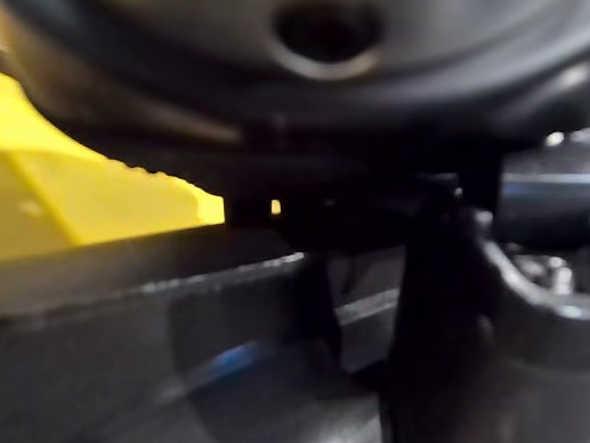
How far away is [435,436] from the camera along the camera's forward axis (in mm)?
57

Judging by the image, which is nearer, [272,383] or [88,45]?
[88,45]

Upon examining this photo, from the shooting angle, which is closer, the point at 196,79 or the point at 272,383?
the point at 196,79

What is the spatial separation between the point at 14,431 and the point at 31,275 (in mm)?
29

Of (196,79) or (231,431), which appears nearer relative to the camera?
(196,79)

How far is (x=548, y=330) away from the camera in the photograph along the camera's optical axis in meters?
0.04

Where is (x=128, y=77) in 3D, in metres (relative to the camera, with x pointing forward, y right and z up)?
(0.051, -0.022, 0.019)

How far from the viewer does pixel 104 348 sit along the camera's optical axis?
65 millimetres

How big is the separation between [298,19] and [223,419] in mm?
78

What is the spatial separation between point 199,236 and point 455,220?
0.165 feet

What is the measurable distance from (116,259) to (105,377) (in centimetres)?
2.2

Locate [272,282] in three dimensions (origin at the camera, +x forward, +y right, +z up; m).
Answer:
(0.069, -0.005, -0.012)

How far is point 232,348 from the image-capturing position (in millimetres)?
72

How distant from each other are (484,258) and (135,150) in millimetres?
58

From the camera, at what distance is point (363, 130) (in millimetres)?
50

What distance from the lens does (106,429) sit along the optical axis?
6.9cm

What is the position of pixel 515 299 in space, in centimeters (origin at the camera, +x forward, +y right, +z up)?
(4.0, 2.8, -1.0)

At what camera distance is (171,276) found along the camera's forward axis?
0.213 feet

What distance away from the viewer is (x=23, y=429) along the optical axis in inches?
2.53

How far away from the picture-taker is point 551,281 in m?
0.04

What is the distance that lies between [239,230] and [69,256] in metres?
0.03
